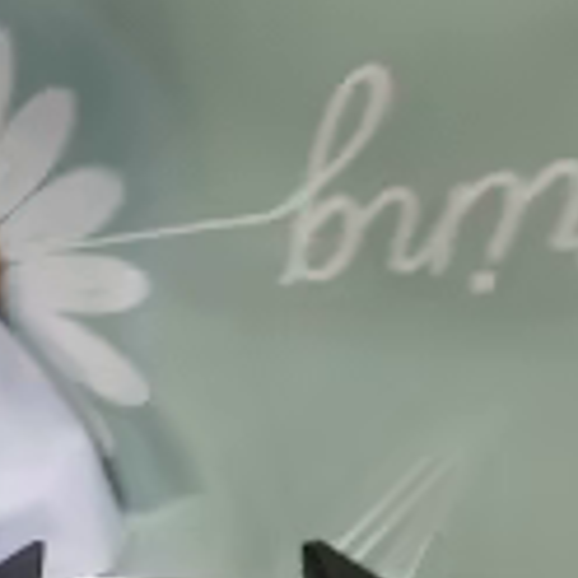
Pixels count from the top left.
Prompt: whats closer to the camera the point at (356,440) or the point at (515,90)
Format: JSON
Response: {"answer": "point at (515,90)"}

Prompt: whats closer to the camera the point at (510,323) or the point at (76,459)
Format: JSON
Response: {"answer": "point at (510,323)"}

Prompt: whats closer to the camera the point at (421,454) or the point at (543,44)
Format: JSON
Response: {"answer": "point at (543,44)"}

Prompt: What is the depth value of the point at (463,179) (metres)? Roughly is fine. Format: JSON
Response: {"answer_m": 0.20}

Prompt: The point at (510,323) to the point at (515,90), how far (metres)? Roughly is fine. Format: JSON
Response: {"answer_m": 0.04}

